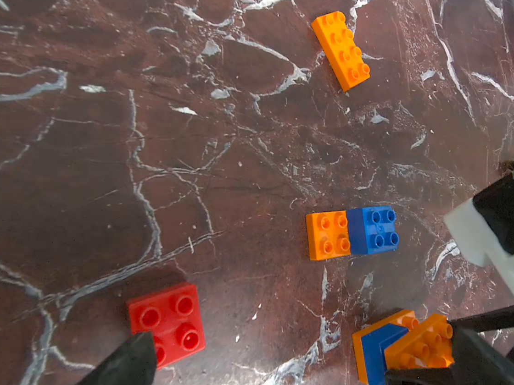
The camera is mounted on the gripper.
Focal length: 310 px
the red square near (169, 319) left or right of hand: left
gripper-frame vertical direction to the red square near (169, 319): down
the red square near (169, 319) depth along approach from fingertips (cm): 4
